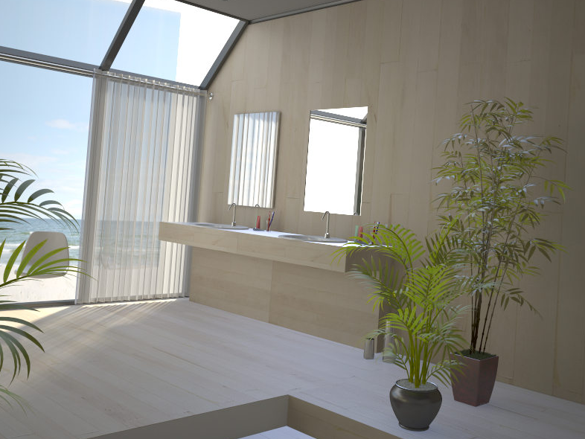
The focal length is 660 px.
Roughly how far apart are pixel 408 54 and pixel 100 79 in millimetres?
2764

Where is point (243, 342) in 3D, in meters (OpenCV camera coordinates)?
(-0.36, 0.90, 4.94)

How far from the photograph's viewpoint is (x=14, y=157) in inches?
596

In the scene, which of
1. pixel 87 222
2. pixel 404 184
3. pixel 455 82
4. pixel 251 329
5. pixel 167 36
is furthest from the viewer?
pixel 167 36

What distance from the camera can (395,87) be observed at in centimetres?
493

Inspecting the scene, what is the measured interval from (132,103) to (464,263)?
12.4ft

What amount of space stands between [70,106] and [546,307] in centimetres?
1380

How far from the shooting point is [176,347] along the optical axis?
468 cm

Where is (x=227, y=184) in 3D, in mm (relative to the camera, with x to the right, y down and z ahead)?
(-632, -340, 6440)

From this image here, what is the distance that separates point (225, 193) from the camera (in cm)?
645

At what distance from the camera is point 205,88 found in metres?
6.70

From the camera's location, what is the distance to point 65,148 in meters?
15.6

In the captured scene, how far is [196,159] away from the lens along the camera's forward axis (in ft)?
21.8

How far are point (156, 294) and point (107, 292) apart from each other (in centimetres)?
53

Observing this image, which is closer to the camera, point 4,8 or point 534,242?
point 534,242

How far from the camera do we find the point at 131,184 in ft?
20.2

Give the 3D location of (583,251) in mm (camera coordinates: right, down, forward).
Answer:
(1732, 193, 3859)

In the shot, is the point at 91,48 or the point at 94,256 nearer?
the point at 94,256

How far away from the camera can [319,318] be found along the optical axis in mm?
5278

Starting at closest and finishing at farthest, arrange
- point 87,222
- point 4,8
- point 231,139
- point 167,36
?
point 87,222 < point 231,139 < point 4,8 < point 167,36

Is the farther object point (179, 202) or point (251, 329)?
point (179, 202)

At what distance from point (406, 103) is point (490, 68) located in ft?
2.38

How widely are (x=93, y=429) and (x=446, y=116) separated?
9.86ft
